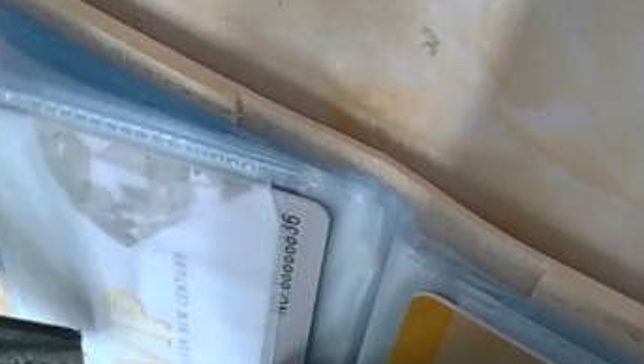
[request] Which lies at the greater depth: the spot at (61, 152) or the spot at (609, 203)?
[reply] spot at (61, 152)
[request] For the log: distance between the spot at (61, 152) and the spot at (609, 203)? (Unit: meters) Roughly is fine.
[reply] 0.08
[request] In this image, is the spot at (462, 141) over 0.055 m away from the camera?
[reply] Yes
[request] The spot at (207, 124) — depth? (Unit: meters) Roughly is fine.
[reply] 0.11
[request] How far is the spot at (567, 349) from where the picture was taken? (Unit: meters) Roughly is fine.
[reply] 0.10
